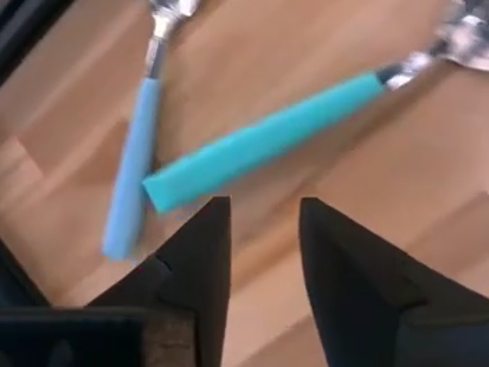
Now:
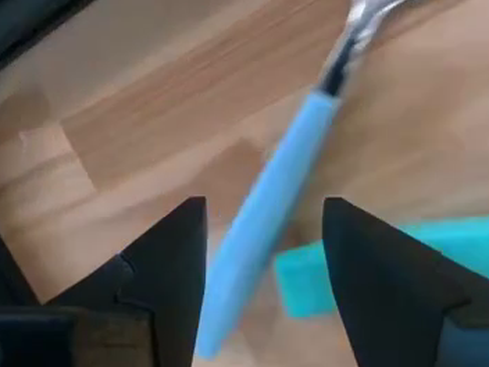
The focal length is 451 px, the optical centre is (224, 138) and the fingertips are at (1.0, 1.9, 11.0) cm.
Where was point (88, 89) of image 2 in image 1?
[31, 109]
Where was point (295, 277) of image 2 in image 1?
[154, 186]
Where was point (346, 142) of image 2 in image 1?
[171, 103]
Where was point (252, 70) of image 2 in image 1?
[114, 75]
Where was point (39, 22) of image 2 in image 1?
out of view
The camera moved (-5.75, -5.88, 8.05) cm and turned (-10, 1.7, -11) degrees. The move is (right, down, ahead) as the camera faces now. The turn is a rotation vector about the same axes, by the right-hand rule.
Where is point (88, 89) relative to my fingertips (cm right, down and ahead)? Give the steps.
In image 1: (31, 109)
Lens distortion: small
Without the rotation = (31, 109) rotated by (10, -1.7, 11) degrees = (25, -12)
Disparity in y = -12 - 89 = -101 px
Pixels from centre = -12 - 138 = -150 px
Depth = (focal length · move down - pixels from centre · move ahead) / disparity = (451 · (-5.88) - (-150) · 8.05) / (-101) = (-2651.88 - (-1207.5)) / (-101) = -1444.38 / (-101) = 14.3 cm
Right of the camera = (x - centre x) · depth / focal length = (88 - 224) · 14.3 / 451 = -4.3 cm
Down from the camera = (y - centre y) · depth / focal length = (89 - 138) · 14.3 / 451 = -1.6 cm
Offset = (right, down, depth) - fingertips = (-4.3, -1.6, 14.3) - (1.0, 1.9, 11.0) = (-5.3, -3.5, 3.3) cm
Is that point where the fingertips would close? no
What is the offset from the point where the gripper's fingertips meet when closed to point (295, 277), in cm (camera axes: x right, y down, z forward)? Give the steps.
In image 1: (154, 186)
Lens distortion: small
Without the rotation = (154, 186) rotated by (10, -1.7, 11) degrees = (140, 92)
Disparity in y = 92 - 277 = -185 px
Pixels from centre = 92 - 138 = -46 px
Depth = (focal length · move down - pixels from centre · move ahead) / disparity = (451 · (-5.88) - (-46) · 8.05) / (-185) = (-2651.88 - (-370.3)) / (-185) = -2281.58 / (-185) = 12.3 cm
Right of the camera = (x - centre x) · depth / focal length = (295 - 224) · 12.3 / 451 = 1.9 cm
Down from the camera = (y - centre y) · depth / focal length = (277 - 138) · 12.3 / 451 = 3.8 cm
Offset = (right, down, depth) - fingertips = (1.9, 3.8, 12.3) - (1.0, 1.9, 11.0) = (0.9, 1.9, 1.3) cm
Is that point where the fingertips would close? no
